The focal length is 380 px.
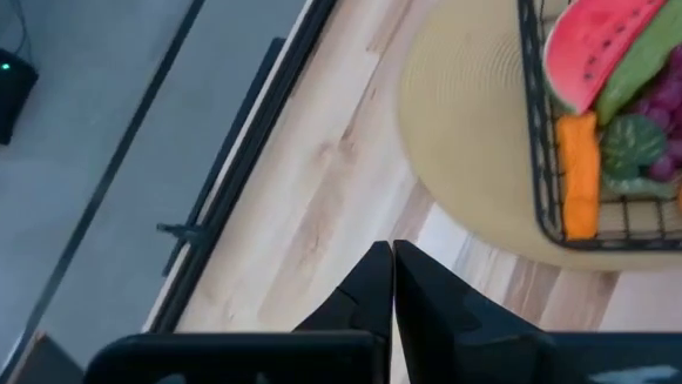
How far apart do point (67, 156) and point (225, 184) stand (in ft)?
6.744

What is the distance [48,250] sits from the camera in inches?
76.53

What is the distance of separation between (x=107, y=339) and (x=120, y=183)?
71.2 centimetres

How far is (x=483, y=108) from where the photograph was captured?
396 mm

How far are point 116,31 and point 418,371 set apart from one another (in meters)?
2.587

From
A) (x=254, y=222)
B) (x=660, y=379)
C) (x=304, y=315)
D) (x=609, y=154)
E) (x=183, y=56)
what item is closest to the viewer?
(x=660, y=379)

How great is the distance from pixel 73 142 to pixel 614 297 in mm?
2436

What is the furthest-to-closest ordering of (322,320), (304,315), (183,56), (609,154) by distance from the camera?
(183,56) > (304,315) > (609,154) > (322,320)

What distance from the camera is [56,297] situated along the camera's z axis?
1849 mm

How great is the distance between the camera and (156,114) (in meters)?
1.876

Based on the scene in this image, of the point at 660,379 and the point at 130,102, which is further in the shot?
the point at 130,102

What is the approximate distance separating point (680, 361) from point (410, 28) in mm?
470

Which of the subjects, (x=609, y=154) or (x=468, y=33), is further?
(x=468, y=33)

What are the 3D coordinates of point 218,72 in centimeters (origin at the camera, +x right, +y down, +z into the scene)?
(-56.7, -55.8, 178.6)

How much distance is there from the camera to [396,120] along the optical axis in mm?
430

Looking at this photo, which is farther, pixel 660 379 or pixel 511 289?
pixel 511 289

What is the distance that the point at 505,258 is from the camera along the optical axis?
35.7 cm

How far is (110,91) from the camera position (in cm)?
204.2

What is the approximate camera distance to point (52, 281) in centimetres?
188.7

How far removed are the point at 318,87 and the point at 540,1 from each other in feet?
0.875

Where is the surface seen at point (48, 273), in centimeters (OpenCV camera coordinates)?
(-144.0, 40.0, 190.7)

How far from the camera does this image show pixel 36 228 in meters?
2.015

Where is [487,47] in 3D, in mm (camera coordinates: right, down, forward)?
(161, -158, 409)
